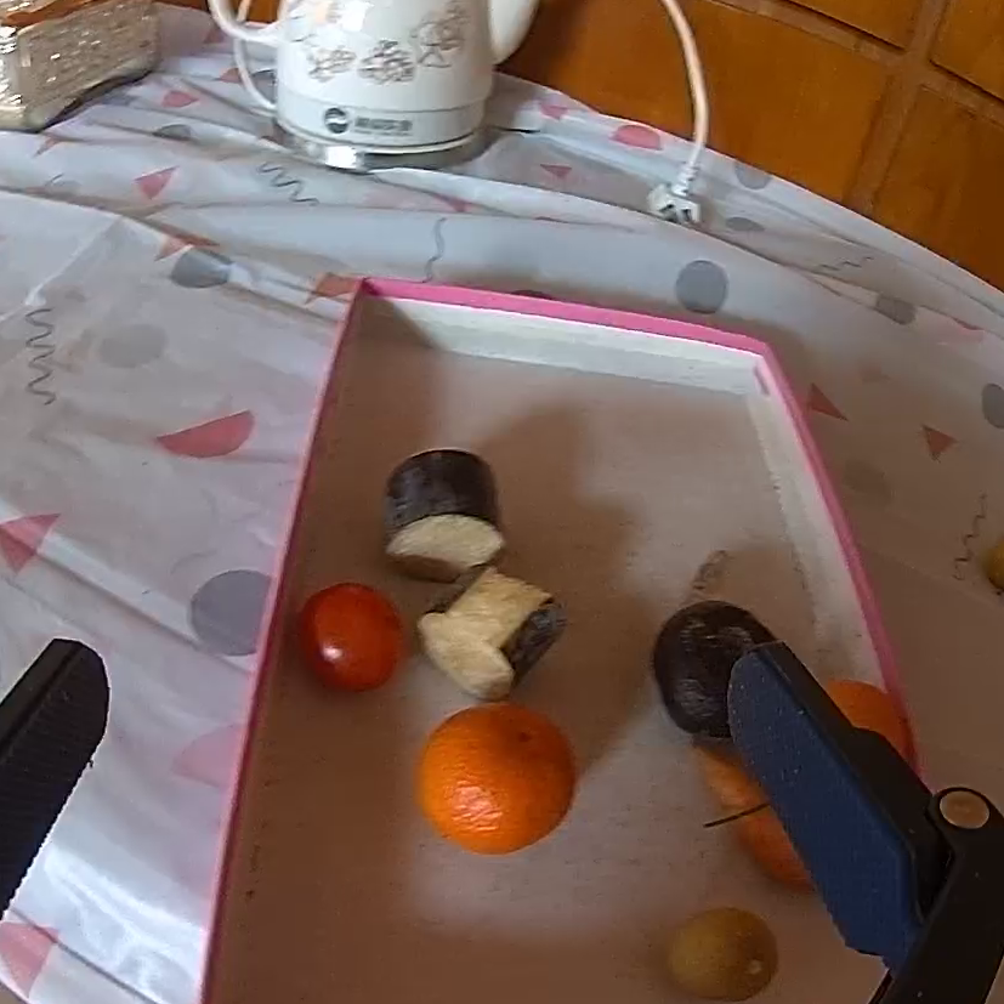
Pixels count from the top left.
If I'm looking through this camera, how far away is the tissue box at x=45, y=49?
45.2 centimetres
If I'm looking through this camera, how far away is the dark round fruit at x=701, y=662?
19.3 centimetres
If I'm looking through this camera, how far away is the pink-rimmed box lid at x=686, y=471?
28.2 centimetres
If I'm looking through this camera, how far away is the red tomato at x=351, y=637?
19.1 centimetres
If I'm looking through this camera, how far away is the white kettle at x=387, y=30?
39.9 centimetres
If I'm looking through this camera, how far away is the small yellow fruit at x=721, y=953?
13.4 centimetres
